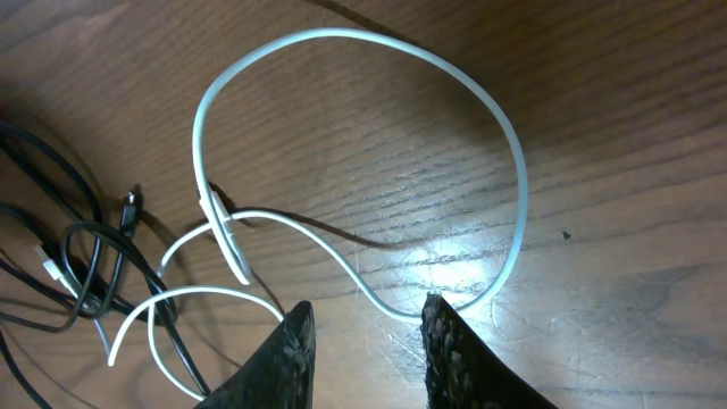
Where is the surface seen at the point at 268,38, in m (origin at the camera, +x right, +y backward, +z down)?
(-0.038, -0.153, -0.069)

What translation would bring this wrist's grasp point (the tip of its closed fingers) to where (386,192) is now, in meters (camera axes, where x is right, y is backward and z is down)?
(0.011, -0.062, -0.039)

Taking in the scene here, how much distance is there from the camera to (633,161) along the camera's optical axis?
12.3cm

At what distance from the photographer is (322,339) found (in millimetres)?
193

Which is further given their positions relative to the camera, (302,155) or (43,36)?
(43,36)

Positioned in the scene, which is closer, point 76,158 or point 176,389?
point 76,158

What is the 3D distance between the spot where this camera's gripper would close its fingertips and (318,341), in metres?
0.109

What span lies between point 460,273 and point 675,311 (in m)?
0.076

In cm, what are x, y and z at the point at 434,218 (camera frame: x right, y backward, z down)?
(3.1, -15.3, 0.7)

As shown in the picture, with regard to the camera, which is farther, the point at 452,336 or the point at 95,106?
the point at 95,106

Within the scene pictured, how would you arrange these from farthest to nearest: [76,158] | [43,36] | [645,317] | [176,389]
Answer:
1. [176,389]
2. [76,158]
3. [43,36]
4. [645,317]

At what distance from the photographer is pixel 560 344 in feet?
0.494

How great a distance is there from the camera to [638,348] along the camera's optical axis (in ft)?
0.461

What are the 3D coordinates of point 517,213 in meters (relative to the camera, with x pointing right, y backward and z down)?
(0.060, -0.141, 0.004)

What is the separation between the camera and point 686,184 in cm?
12.0

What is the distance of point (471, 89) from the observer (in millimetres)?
133

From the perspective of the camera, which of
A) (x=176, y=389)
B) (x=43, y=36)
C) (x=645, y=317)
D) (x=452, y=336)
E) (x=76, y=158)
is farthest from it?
(x=176, y=389)

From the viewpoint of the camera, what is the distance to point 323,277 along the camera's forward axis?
0.594ft

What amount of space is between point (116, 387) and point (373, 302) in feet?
0.774

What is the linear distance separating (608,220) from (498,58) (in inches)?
2.76

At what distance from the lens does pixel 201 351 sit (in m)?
0.230

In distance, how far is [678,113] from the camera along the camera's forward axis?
115mm

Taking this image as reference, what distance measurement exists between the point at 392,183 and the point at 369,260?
39 millimetres

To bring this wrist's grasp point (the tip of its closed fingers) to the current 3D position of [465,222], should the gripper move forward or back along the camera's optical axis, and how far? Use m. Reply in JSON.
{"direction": "forward", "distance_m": 0.054}

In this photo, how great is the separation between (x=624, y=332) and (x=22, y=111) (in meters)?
0.331

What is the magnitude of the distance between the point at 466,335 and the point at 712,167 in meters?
0.107

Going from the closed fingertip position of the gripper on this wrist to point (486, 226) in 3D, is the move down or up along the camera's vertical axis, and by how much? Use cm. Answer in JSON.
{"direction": "up", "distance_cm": 2.5}
